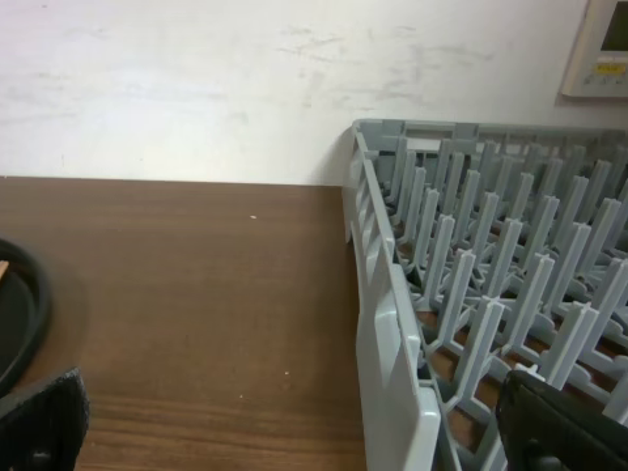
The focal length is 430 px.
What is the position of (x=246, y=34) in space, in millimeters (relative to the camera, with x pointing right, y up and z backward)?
(-85, 252, -526)

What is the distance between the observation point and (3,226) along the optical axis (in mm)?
480

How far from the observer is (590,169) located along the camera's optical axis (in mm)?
540

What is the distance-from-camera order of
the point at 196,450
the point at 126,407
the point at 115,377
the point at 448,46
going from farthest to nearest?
the point at 448,46 > the point at 115,377 > the point at 126,407 > the point at 196,450

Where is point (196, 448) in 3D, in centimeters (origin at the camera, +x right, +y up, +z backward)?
(-7.3, -13.2, -25.9)

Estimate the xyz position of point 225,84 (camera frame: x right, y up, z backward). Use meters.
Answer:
(-0.118, 0.201, -0.556)

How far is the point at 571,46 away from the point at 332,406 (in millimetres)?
522

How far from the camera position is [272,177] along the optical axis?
622mm

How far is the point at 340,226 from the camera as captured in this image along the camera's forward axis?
1.725ft

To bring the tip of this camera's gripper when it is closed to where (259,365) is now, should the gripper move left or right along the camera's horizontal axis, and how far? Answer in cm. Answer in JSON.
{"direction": "left", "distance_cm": 3.5}

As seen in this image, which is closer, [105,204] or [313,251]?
[313,251]

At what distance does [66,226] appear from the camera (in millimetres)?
489

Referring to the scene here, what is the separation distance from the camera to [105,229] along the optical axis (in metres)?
0.488

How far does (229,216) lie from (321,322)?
0.735ft

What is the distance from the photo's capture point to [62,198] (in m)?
0.555

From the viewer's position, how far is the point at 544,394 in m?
0.083

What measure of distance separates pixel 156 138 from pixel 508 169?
1.558ft

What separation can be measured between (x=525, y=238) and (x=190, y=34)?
474 millimetres

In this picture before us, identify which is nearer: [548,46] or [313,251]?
[313,251]

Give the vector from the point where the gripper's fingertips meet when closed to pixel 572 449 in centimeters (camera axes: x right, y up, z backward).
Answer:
(5.0, -0.2, 2.0)

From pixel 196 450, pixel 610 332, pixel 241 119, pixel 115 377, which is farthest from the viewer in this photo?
pixel 241 119

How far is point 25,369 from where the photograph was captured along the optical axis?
0.989 feet

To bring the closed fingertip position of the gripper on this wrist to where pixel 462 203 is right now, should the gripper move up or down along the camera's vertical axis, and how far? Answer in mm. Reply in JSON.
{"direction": "up", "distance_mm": 70}

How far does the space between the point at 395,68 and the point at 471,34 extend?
0.096 metres

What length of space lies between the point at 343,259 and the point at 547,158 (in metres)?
0.318

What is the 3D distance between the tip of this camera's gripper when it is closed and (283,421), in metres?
0.205
